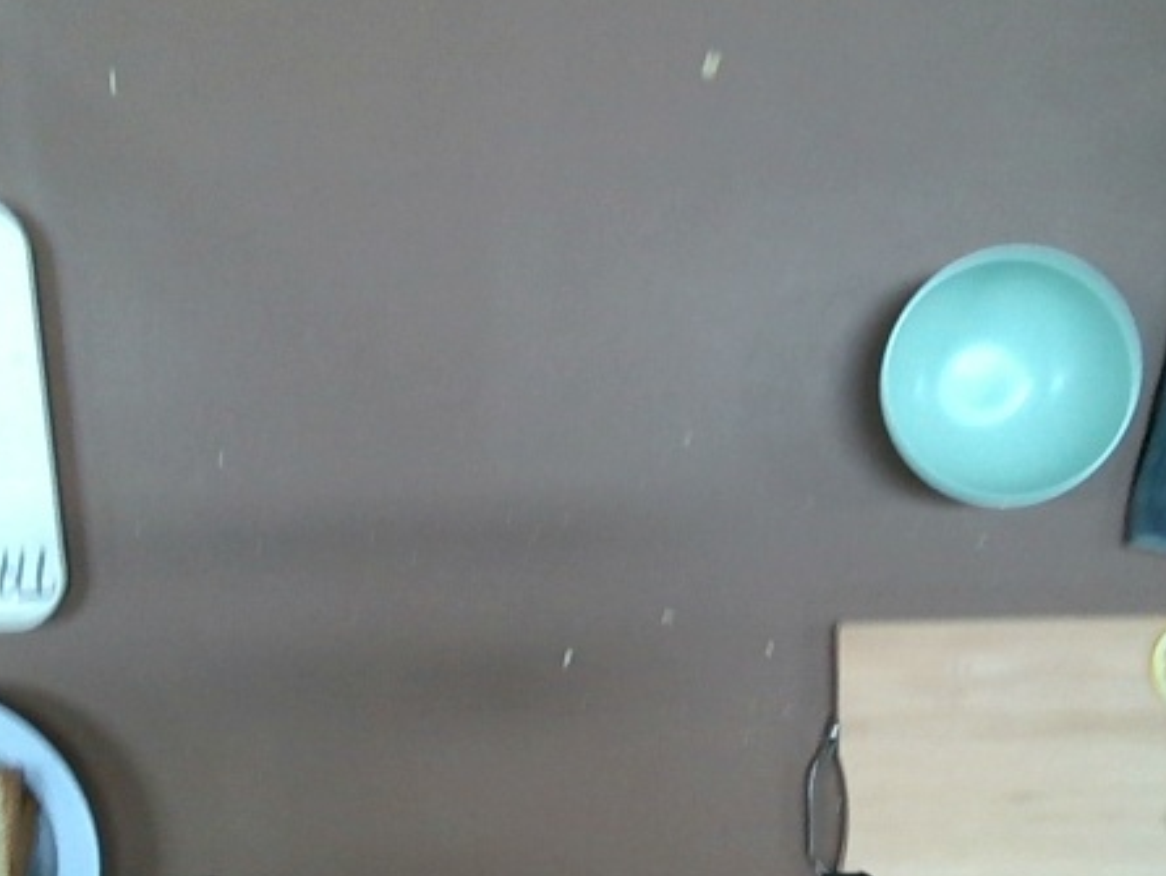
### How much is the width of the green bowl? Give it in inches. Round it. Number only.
5

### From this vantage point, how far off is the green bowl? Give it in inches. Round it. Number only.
22

